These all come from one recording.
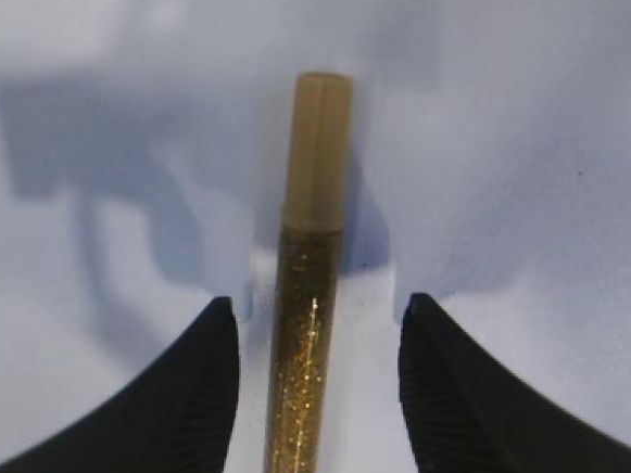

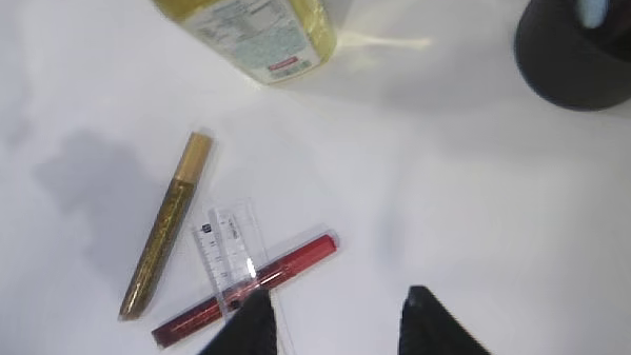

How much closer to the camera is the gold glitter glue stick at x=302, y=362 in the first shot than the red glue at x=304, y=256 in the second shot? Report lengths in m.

0.19

